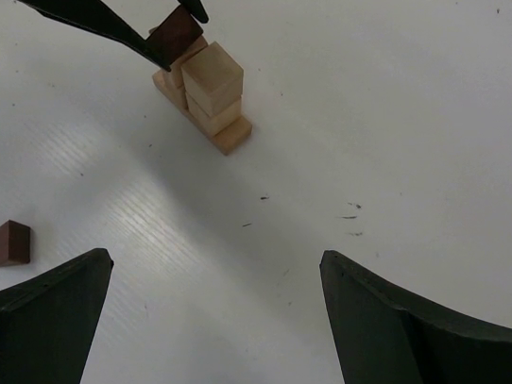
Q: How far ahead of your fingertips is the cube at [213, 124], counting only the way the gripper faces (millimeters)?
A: 141 millimeters
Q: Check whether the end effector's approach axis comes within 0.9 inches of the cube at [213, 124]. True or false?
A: false
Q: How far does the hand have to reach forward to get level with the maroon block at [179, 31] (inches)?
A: 5.5 inches
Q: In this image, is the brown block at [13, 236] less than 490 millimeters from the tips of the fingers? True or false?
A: true
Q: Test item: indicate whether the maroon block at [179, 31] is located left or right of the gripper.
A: left
